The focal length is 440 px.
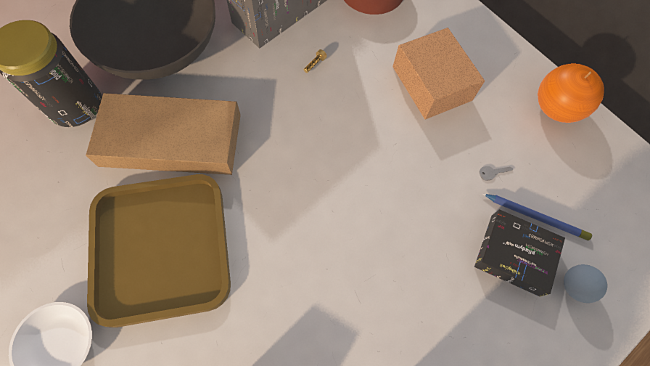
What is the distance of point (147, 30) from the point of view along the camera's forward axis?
24.84 inches

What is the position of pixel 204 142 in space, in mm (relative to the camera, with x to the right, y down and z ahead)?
(-147, -49, 533)

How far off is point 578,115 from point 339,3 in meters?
0.371

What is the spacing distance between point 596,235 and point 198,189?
497 millimetres

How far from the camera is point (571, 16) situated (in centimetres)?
68.4

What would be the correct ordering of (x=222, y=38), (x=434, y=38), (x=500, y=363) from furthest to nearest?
(x=222, y=38)
(x=434, y=38)
(x=500, y=363)

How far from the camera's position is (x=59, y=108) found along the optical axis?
0.527m

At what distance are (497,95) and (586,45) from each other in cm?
21.3

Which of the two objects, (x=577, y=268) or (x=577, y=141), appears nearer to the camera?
(x=577, y=268)

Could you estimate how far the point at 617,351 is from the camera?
0.490 m

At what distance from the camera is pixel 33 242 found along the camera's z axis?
0.515 m

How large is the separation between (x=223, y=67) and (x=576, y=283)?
1.705 ft

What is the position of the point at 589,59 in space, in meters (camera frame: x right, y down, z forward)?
(0.426, -0.198, 0.704)

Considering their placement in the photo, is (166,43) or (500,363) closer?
(500,363)

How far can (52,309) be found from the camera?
475 millimetres

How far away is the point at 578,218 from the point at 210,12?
0.556 m

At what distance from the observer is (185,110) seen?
1.800ft

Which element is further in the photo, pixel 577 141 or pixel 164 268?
pixel 577 141

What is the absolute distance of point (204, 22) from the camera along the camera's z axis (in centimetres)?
61.7

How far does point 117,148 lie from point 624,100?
754mm

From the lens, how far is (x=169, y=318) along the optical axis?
0.487 meters

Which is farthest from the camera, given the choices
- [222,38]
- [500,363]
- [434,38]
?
[222,38]

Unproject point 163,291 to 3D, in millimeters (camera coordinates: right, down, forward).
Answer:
(-183, 123, 495)
